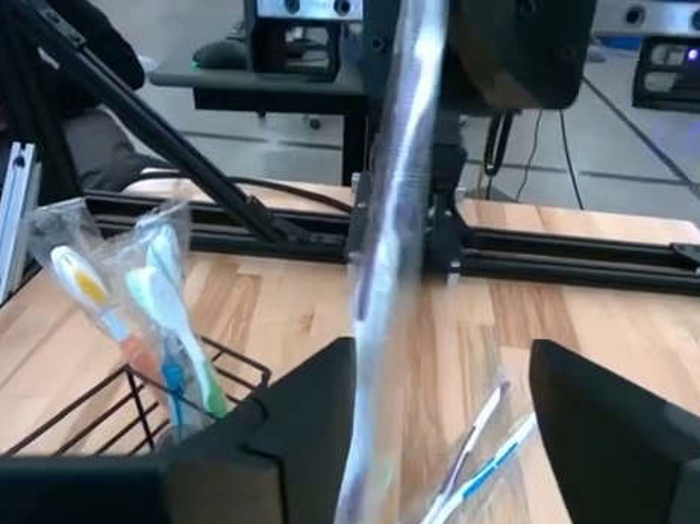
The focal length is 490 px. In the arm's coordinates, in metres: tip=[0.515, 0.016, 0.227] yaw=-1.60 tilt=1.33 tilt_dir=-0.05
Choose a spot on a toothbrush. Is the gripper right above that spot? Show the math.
Toothbrush: at (152, 290)
Going straight down, the gripper lands: below the image
Error right in the image ≈ -0.108 m
Error up in the image ≈ 0.084 m
Image right, in the arm's axes = (cos(yaw), sin(yaw)) = (cos(-1.60), sin(-1.60)) = (-0.029, -1.000)
Image up, in the arm's axes = (-sin(yaw), cos(yaw)) = (1.000, -0.029)
Move = error right × image right + error up × image up = -0.108 × (-0.029, -1.000) + 0.084 × (1.000, -0.029) = (0.087, 0.106) m
Target = tip + move = (0.515, 0.016) + (0.087, 0.106) = (0.602, 0.122) m
Distance to move = √(0.087² + 0.106²) = 0.137 m
Lined up (within 0.02 m)? 0.137 ≥ 0.02, so no
